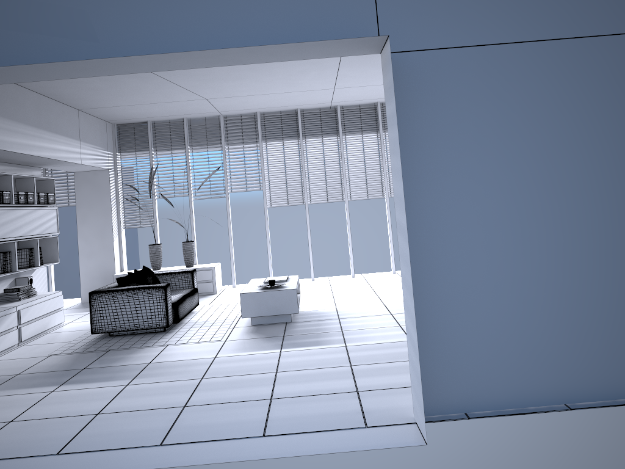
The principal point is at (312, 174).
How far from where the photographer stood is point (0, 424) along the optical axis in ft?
12.1

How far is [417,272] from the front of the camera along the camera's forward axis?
328cm

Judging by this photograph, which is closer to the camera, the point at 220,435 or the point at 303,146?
the point at 220,435

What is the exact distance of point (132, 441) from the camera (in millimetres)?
3217

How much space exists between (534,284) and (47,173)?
8.79m

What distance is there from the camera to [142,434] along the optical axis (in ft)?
10.9

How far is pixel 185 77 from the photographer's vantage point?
22.2ft

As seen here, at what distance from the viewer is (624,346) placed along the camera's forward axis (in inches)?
128

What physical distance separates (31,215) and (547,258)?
6.44 meters

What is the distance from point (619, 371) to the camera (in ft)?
10.7

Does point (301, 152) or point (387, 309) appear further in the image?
point (301, 152)

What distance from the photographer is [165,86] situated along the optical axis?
717 centimetres

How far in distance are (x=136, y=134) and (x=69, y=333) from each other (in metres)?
4.06

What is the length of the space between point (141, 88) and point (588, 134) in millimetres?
5631

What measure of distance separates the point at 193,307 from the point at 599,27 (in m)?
5.69

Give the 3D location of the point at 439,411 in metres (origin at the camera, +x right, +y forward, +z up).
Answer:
(0.76, 3.23, -1.42)

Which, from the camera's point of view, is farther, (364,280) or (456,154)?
(364,280)

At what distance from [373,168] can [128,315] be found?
5.05 metres

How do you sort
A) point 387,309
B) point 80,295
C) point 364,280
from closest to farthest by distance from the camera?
point 387,309
point 364,280
point 80,295

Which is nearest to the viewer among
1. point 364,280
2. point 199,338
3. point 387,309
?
point 199,338

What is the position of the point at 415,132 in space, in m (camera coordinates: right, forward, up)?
(0.64, 3.32, 0.26)

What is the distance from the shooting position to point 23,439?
339cm

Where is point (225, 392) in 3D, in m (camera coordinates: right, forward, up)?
(-0.64, 3.95, -1.60)
